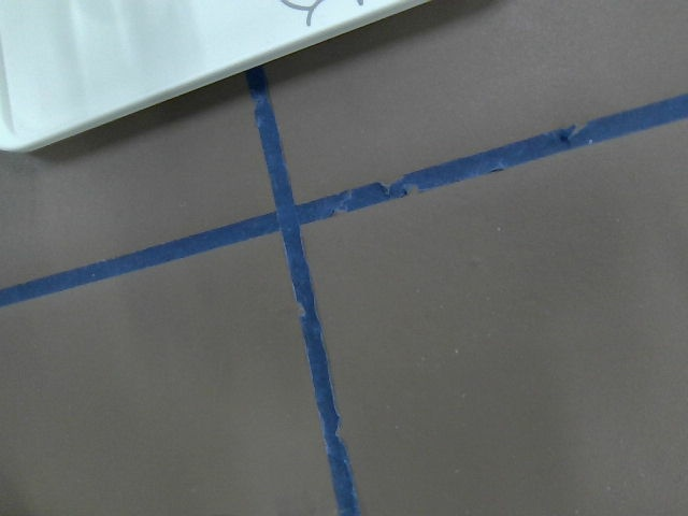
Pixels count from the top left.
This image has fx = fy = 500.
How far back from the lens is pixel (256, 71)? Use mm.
It's about 249 millimeters away.

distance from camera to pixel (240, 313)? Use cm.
24.5 centimeters.

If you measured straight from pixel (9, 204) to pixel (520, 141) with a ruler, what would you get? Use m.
Close to 0.279 meters.

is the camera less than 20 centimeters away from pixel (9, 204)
No

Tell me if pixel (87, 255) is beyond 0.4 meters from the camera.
No

